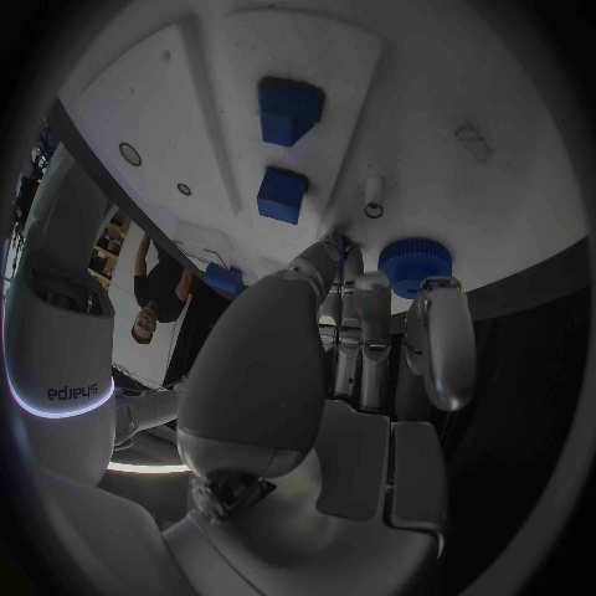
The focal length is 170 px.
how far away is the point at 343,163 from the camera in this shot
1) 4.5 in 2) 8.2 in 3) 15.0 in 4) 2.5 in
4) 2.5 in
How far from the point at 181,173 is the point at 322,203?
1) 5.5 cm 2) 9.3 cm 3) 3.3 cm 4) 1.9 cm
2) 9.3 cm
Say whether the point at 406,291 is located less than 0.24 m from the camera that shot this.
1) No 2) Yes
2) Yes
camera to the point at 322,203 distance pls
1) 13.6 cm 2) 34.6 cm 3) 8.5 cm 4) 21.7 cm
3) 8.5 cm
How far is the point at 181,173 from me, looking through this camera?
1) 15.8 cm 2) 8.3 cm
2) 8.3 cm
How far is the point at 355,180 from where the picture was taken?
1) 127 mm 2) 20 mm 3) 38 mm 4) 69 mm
4) 69 mm
